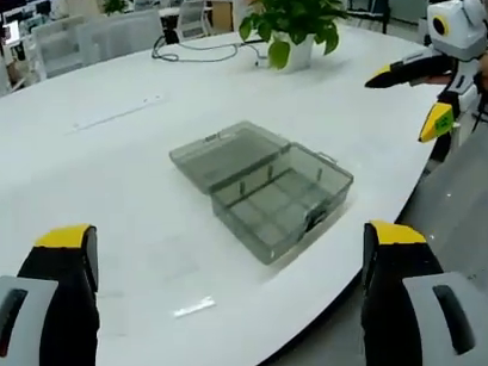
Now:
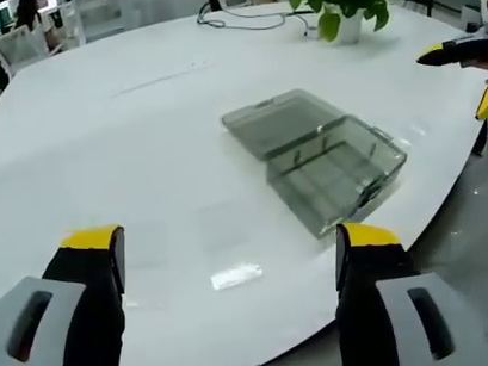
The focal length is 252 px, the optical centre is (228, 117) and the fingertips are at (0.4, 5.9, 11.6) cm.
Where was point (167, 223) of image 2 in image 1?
[124, 257]
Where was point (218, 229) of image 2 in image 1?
[171, 262]
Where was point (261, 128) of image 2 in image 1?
[208, 162]
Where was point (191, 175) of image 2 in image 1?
[143, 211]
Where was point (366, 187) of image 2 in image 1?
[310, 212]
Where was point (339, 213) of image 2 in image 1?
[287, 239]
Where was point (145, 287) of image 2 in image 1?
[109, 315]
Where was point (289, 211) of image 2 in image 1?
[237, 241]
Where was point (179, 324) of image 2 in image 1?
[142, 351]
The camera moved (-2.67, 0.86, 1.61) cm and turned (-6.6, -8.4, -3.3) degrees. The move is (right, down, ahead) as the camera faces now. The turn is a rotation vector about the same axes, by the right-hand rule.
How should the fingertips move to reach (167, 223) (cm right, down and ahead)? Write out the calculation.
Same point in image 1: (124, 257)
Lens distortion: too large to triangulate
Estimated depth ~ 27.4 cm
Right of the camera ~ -7.2 cm
Down from the camera ~ 12.7 cm
From the fingertips = (right, down, depth) - fingertips = (-7.2, 12.7, 27.4) - (0.4, 5.9, 11.6) = (-7.6, 6.8, 15.8) cm
Between the fingers? no
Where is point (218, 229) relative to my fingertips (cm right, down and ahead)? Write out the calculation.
Same point in image 1: (171, 262)
Lens distortion: too large to triangulate
Estimated depth ~ 26.5 cm
Right of the camera ~ -1.0 cm
Down from the camera ~ 12.8 cm
From the fingertips = (right, down, depth) - fingertips = (-1.0, 12.8, 26.5) - (0.4, 5.9, 11.6) = (-1.4, 6.9, 14.9) cm
Between the fingers? no
